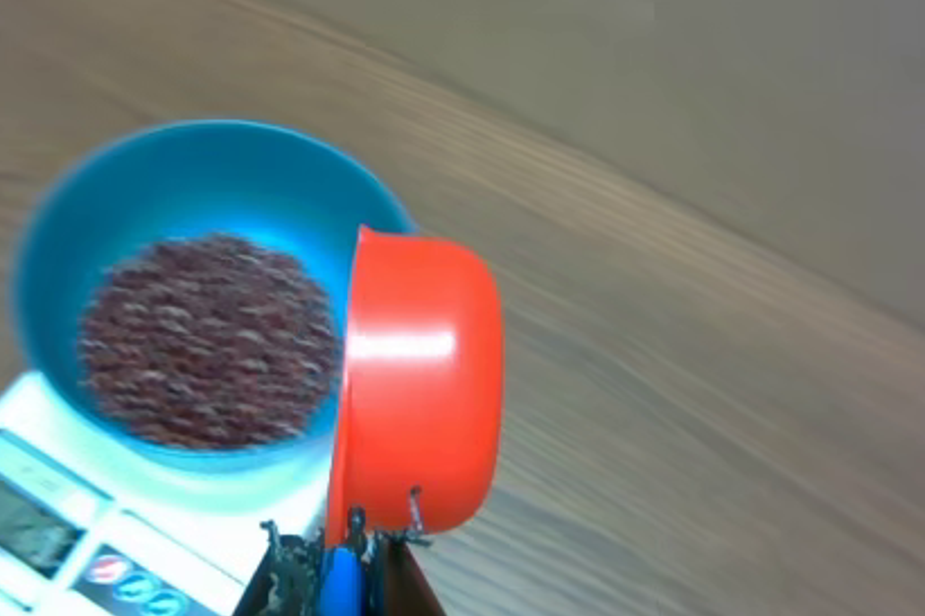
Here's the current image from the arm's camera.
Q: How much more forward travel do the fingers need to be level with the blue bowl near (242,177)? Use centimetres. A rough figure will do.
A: 29 centimetres
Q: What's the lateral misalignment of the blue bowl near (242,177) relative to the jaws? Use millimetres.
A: left: 61 millimetres
